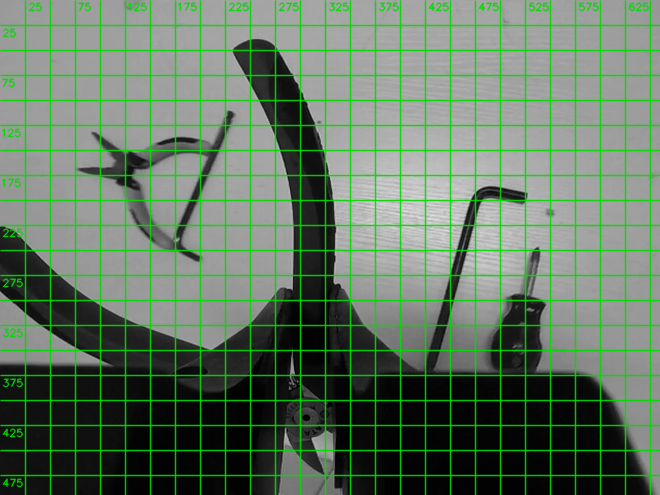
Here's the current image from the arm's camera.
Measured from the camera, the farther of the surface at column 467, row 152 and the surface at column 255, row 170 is the surface at column 255, row 170.
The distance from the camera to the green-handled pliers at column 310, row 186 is 12.3 cm.
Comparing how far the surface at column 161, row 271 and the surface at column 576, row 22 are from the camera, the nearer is the surface at column 576, row 22.
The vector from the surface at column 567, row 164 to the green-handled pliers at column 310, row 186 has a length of 27.2 cm.
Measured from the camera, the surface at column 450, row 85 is 34.0 cm away.
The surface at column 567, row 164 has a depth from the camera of 31.2 cm.
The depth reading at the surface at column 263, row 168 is 38.0 cm.
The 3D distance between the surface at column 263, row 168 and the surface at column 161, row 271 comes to 14.6 cm.
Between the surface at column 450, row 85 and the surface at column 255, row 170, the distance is 18.9 cm.
